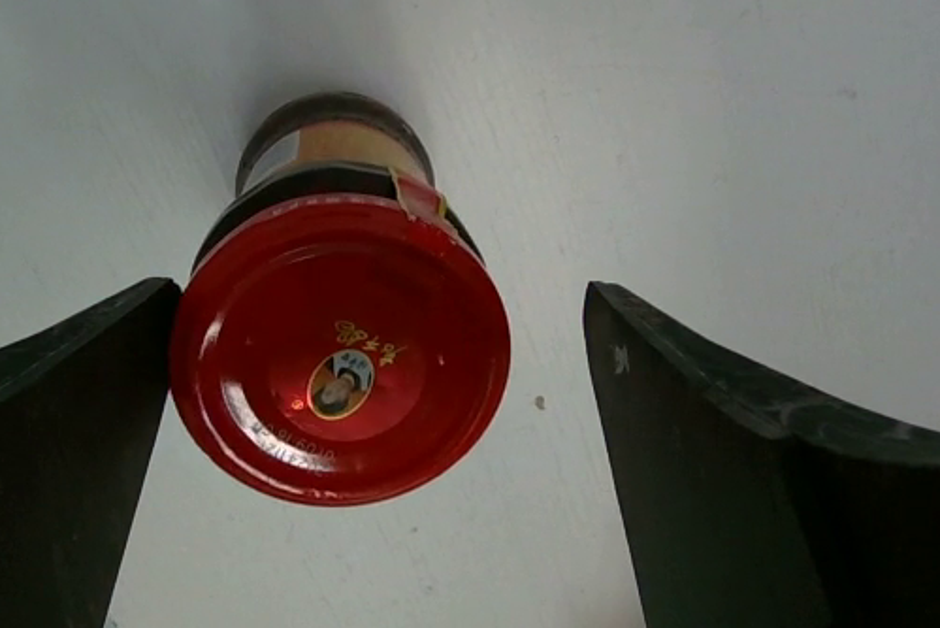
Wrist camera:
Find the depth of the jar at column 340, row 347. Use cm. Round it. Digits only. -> 14
